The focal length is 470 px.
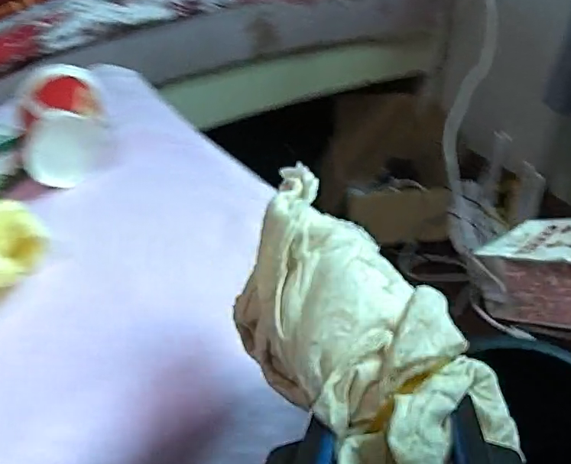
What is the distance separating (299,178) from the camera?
145 millimetres

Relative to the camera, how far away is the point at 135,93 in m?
0.441

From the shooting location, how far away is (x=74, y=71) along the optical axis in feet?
1.048

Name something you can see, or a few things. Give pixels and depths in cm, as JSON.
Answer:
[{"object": "crumpled cream cloth wad", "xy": [365, 373], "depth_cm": 10.3}, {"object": "tipped paper cup", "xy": [63, 135], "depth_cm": 27.9}, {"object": "pink worktop", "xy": [102, 381], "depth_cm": 16.8}]

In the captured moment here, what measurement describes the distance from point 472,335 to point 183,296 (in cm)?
62.7

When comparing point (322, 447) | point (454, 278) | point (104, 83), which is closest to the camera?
point (322, 447)

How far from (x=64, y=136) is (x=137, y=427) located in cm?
20.1

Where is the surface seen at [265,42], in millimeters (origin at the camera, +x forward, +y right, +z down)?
(764, -47, -326)

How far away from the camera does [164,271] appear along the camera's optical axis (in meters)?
0.212

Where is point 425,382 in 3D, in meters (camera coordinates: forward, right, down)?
(0.102, 0.032, 0.035)

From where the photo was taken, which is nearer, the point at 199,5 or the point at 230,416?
the point at 230,416

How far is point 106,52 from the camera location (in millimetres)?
622

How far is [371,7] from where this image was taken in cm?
83.2

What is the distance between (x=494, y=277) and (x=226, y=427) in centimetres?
14.0

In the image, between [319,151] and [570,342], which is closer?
[570,342]

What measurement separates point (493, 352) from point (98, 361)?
0.356 metres

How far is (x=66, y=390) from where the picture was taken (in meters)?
0.166

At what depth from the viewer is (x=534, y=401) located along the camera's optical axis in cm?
41.0
